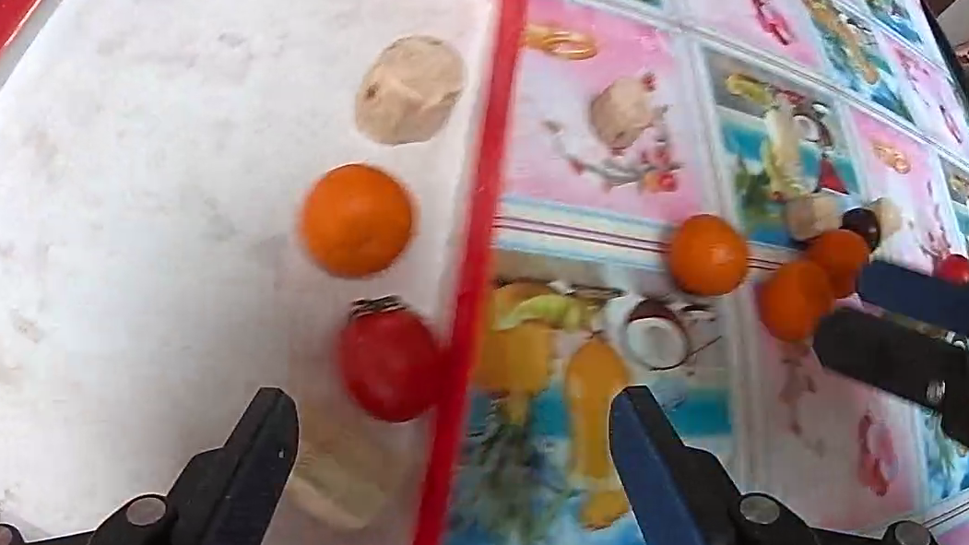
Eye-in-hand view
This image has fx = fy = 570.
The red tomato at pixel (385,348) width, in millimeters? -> 29 mm
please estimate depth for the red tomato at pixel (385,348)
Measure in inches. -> 6.2 in
